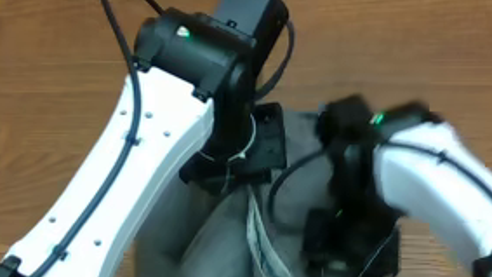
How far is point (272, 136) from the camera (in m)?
0.730
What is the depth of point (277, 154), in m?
0.723
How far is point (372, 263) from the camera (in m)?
0.818
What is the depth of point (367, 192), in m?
0.734
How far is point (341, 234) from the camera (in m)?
0.794
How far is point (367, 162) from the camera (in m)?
0.680
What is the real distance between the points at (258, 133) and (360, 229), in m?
0.140
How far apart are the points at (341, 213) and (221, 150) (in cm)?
16.3
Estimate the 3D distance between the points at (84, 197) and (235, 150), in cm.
21.8
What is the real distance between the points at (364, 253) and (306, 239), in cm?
6.1
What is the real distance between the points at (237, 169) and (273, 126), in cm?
5.3
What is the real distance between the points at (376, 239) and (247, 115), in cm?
19.2
